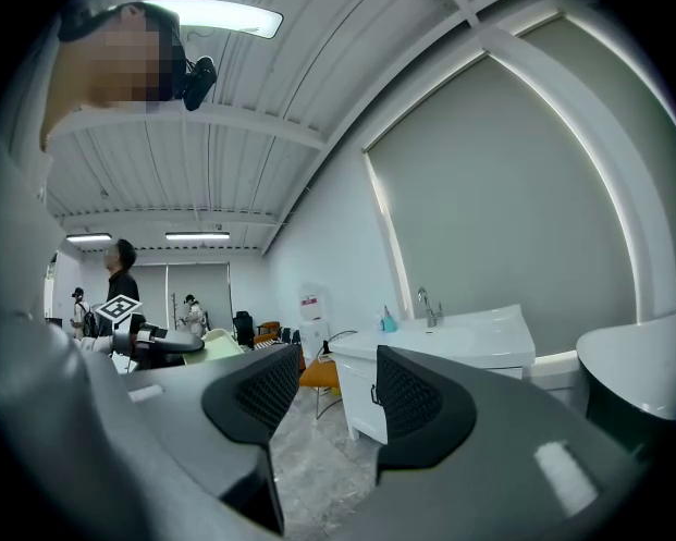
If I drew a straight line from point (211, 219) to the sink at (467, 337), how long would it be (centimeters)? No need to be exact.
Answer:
~345 centimeters
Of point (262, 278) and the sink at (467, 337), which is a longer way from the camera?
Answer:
point (262, 278)
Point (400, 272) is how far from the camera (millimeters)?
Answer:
~1299 millimeters
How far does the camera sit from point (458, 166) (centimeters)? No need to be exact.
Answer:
~87 centimeters
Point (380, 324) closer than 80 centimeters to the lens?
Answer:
no
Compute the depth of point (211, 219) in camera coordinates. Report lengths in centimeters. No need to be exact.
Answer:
~234 centimeters
